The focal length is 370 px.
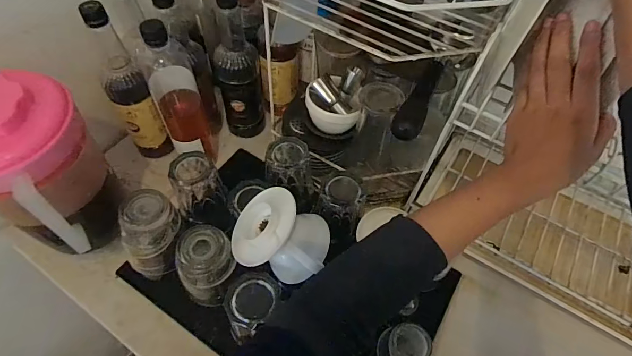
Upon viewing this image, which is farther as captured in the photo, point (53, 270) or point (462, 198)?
point (53, 270)

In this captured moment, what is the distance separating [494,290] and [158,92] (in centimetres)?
58.5

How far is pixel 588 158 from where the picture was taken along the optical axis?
1.093ft

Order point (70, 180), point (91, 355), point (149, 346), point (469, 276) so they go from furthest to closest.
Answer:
point (91, 355) → point (469, 276) → point (149, 346) → point (70, 180)

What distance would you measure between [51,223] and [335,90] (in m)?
0.405

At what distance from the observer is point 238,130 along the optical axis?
704 mm

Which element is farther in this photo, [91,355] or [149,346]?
[91,355]

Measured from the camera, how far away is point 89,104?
616mm

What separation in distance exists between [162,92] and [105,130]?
202 millimetres

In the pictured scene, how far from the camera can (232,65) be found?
58.6cm

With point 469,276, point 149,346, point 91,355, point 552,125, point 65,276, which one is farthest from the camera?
point 91,355

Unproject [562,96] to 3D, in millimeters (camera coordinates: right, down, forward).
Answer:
(223, -73, 334)

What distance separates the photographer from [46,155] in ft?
1.316

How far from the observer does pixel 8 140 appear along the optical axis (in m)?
0.380

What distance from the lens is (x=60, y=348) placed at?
820 millimetres

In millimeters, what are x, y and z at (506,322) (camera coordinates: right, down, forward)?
(281, 213, 543)

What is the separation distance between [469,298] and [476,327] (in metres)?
0.040

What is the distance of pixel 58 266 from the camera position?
0.631 m

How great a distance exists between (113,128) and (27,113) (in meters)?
0.296

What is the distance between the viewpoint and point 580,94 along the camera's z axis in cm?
32.6

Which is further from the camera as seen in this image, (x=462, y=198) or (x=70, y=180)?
(x=70, y=180)

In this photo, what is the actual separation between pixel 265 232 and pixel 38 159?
0.827 ft

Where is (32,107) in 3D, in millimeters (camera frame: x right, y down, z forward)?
(-301, -75, 393)
